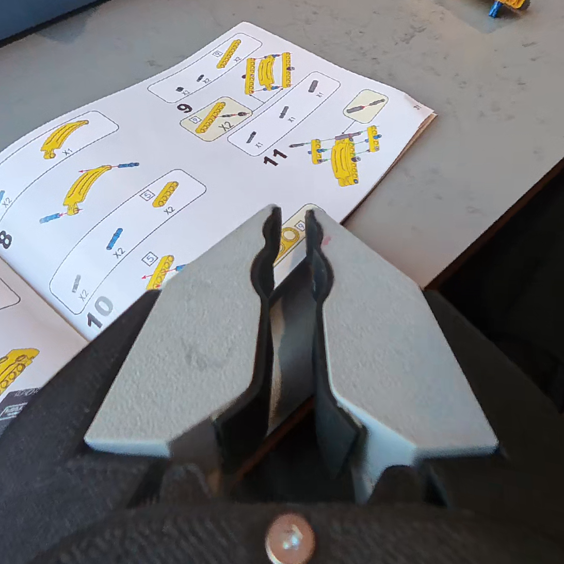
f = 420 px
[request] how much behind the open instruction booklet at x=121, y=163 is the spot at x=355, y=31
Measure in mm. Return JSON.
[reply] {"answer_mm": 60}
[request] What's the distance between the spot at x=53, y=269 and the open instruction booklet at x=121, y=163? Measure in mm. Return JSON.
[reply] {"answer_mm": 51}
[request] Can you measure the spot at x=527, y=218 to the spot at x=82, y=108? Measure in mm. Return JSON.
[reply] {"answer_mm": 290}
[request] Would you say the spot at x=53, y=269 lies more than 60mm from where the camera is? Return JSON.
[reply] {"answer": true}
